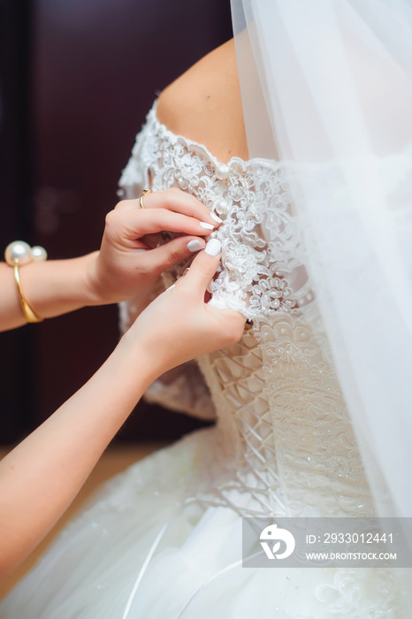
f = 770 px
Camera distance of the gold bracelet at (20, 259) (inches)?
23.4 in
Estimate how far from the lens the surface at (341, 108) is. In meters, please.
0.420 m
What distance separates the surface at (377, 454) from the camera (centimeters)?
41.6 cm
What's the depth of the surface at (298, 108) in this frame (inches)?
16.8 in
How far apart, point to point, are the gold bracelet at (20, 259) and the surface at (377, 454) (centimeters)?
31.7 cm
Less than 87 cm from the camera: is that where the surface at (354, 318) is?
yes
